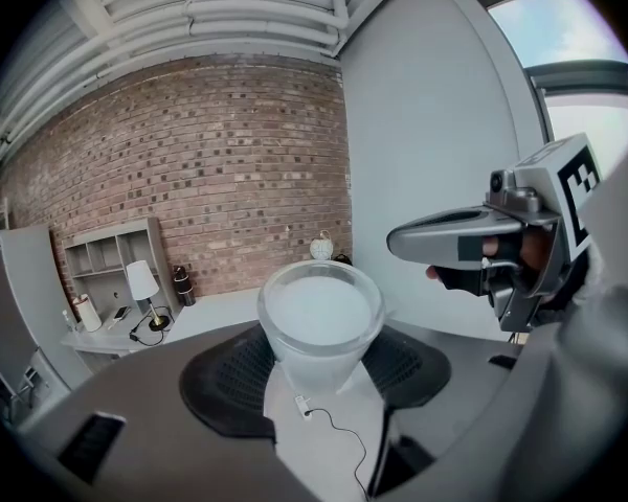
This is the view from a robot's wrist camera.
What depth would a depth sensor at the camera report for the cup at <321, 319>?
1: 136 mm 2: 64 mm 3: 289 mm
=> 2
How much farther from the camera is the surface at <324, 166> than the surface at <198, 219>?
1: 124 mm 2: 205 mm
=> 2
Let me know the depth of the surface at <251, 236>.
1: 1007 mm 2: 481 mm 3: 2108 mm 4: 4415 mm
=> 1
I need to know: is the surface at <205, 136> over 600 mm from the camera?
1: Yes 2: No
=> 1
Which is the far one, the surface at <218, 149> or the surface at <335, 192>?
1: the surface at <335, 192> 2: the surface at <218, 149>
=> 1
Can you tell how far the surface at <220, 113> is from the camera?
1: 1227 mm 2: 723 mm 3: 251 mm 4: 426 mm
=> 2
